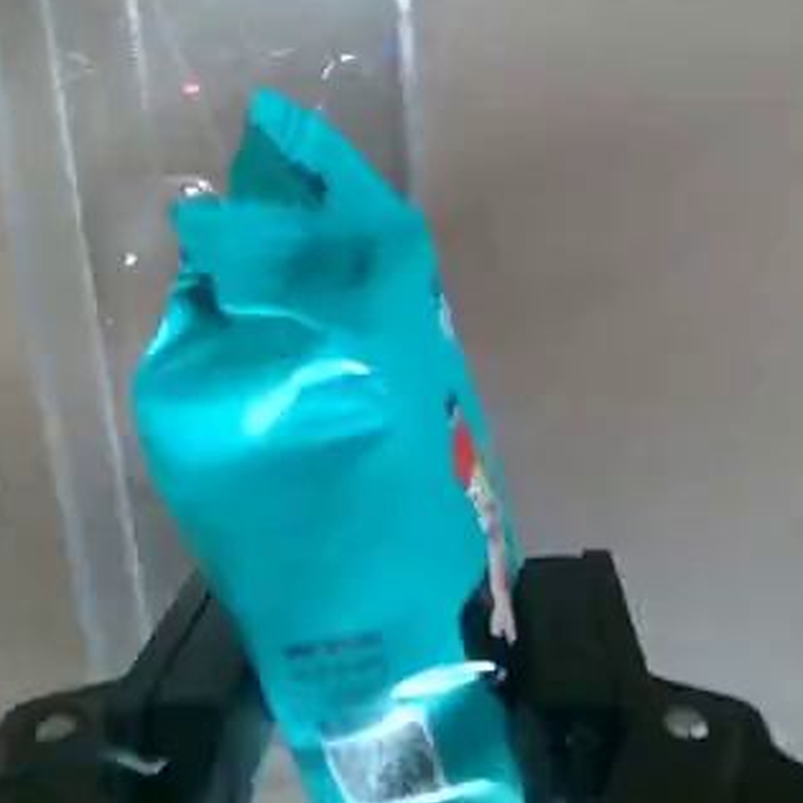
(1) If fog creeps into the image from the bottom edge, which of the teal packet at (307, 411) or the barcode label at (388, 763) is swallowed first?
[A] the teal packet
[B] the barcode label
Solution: B
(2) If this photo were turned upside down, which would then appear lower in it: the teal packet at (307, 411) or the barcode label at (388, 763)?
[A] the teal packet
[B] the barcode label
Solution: A
